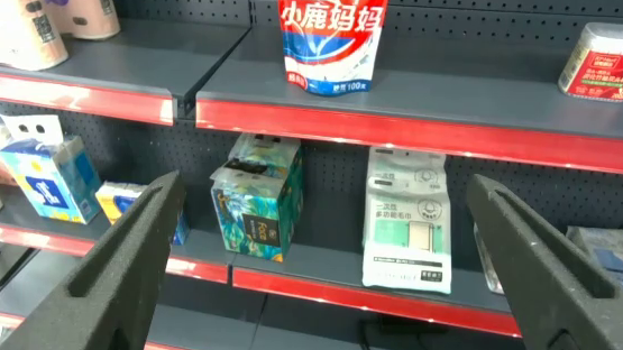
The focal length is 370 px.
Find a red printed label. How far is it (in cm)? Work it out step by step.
Pixel: (608, 76)
Edges: (608, 99), (612, 53)
Apparent span = sqrt((612 - 608)^2 + (99 - 53)^2) = 46 px
True span: about 5.9 cm
Depth = focal length * true span / apparent span = 370 * 5.9 / 46 = 47.5 cm
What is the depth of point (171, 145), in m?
0.970
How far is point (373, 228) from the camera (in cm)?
75.8
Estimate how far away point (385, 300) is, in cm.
73.1
